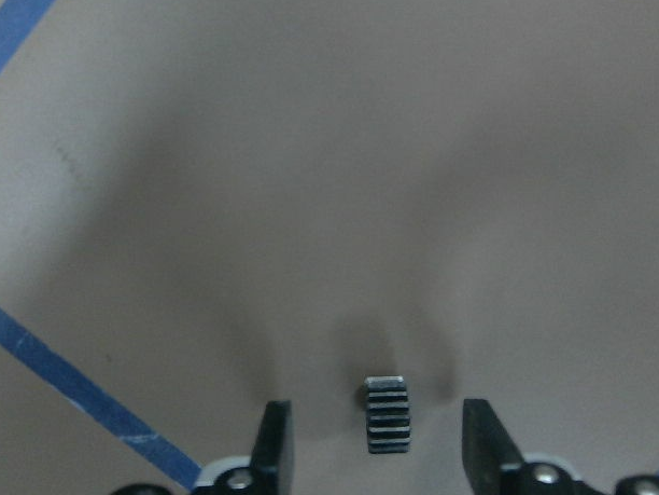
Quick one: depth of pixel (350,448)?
16.6 cm or so.
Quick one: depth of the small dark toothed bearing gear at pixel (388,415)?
14.6 cm or so.
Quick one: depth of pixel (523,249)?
15.3 cm or so.
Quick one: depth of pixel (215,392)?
16.3 cm or so.
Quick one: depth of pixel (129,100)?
14.6 cm or so.
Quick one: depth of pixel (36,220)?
15.3 cm or so.
